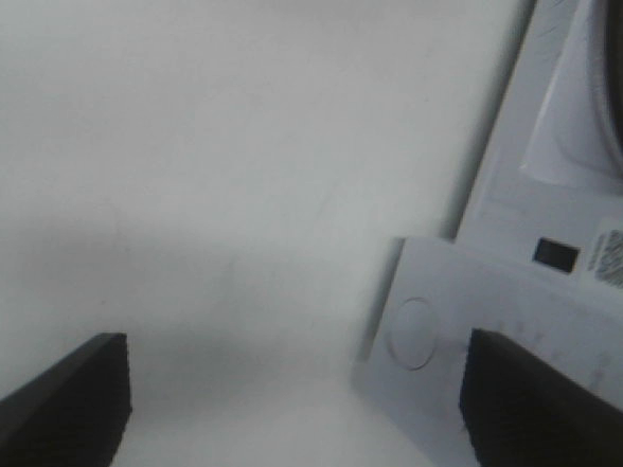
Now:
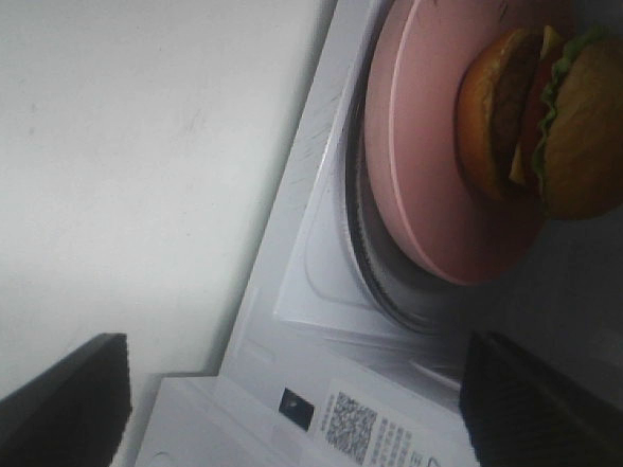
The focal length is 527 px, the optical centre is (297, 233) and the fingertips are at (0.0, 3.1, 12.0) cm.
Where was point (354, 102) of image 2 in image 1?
out of view
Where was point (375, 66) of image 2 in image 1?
out of view
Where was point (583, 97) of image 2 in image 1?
out of view
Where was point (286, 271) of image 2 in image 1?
[535, 126]
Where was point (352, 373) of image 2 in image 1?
out of view
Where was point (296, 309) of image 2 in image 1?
[543, 168]
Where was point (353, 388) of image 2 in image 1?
out of view
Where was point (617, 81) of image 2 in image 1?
out of view
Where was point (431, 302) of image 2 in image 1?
out of view
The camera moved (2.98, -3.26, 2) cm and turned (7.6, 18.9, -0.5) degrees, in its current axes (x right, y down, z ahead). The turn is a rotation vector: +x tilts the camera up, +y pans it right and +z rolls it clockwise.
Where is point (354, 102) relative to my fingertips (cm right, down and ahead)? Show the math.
Same point in image 1: out of view, so can't triangulate
Depth ≈ 27.6 cm
Right of the camera = (x - centre x) · depth / focal length = (354 - 297) · 27.6 / 527 = 3.0 cm
Down from the camera = (y - centre y) · depth / focal length = (102 - 233) · 27.6 / 527 = -6.9 cm
Offset = (right, down, depth) - fingertips = (3.0, -6.9, 27.6) - (0.0, 3.1, 12.0) = (3.0, -10.0, 15.6) cm
Between the fingers? no
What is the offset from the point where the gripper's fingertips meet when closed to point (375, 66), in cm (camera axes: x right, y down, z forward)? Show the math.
Same point in image 1: out of view, so can't triangulate
Depth ≈ 25.7 cm
Right of the camera = (x - centre x) · depth / focal length = (375 - 297) · 25.7 / 527 = 3.8 cm
Down from the camera = (y - centre y) · depth / focal length = (66 - 233) · 25.7 / 527 = -8.1 cm
Offset = (right, down, depth) - fingertips = (3.8, -8.1, 25.7) - (0.0, 3.1, 12.0) = (3.8, -11.2, 13.7) cm
Between the fingers? no
